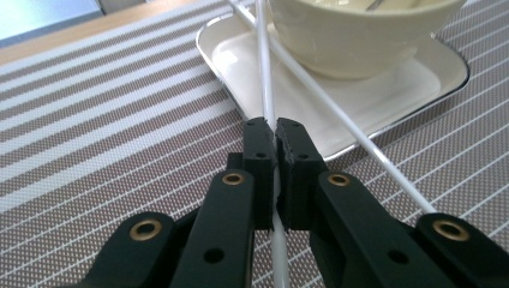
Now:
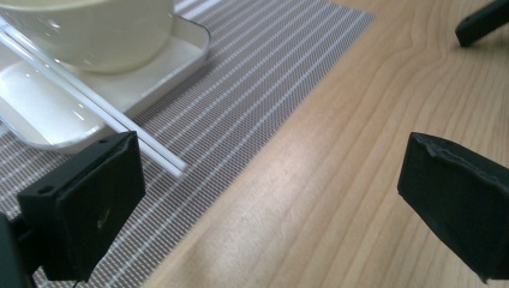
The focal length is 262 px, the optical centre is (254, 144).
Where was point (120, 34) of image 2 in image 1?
[390, 49]
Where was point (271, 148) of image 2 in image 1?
out of view
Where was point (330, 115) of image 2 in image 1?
out of view
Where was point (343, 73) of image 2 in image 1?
out of view
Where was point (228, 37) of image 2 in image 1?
[470, 67]
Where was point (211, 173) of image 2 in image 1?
hidden
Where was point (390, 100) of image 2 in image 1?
out of view
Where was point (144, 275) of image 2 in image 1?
out of view
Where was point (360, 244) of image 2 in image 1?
out of view
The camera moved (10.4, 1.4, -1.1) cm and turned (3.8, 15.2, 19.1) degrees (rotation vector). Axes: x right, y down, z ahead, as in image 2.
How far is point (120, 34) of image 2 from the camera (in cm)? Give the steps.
Same point in image 1: (390, 49)
Lens distortion: small
Corrected for the turn = (390, 49) rotated by (-3.8, -15.2, -19.1) degrees = (279, 50)
Disparity in x = 279 - 120 = 159 px
Pixels from centre = 279 - 254 = 25 px
Depth = (focal length * move right - pixels from centre * move ahead) / disparity = (262 * 10.4 - 25 * (-1.1)) / 159 = (2724.8 - (-27.5)) / 159 = 2752.3 / 159 = 17.3 cm
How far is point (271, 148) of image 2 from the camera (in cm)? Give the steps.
Same point in image 1: out of view, so can't triangulate
Depth ~ 16.8 cm
